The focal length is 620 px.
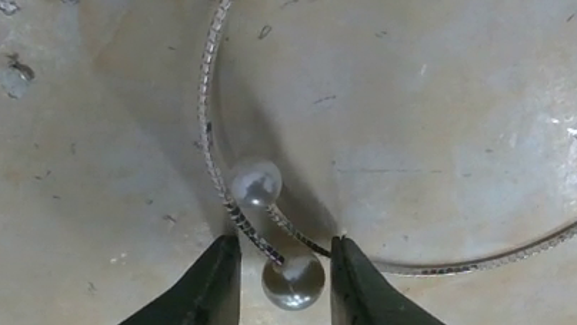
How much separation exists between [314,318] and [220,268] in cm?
6.2

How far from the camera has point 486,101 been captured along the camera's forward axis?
13.3 cm

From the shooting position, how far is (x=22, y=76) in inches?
4.67

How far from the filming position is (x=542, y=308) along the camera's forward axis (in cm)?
18.0

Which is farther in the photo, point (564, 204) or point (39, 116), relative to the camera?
point (564, 204)

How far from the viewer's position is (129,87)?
4.82 inches

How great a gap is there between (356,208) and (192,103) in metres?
0.048

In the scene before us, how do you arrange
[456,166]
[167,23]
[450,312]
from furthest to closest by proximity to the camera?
[450,312] → [456,166] → [167,23]

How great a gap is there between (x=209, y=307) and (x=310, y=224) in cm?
5.6

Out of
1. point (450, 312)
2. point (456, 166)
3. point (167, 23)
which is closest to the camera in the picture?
point (167, 23)

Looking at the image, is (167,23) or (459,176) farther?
(459,176)

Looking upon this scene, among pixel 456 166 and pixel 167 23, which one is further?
pixel 456 166

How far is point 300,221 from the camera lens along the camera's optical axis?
148 mm

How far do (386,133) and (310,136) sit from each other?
0.055ft

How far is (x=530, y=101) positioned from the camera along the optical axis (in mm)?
134

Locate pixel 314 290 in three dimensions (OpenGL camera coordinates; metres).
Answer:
(0.007, -0.033, -0.157)

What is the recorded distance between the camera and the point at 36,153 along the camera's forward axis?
5.09 inches

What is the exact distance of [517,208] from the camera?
0.505ft

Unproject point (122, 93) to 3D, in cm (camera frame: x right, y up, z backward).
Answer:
(-3.3, 1.4, -12.3)

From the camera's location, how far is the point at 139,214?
14.3cm

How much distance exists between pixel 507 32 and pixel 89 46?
8.2 centimetres

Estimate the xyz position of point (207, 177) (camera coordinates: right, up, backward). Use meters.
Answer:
(-0.018, -0.003, -0.138)

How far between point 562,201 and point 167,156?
9.7 centimetres
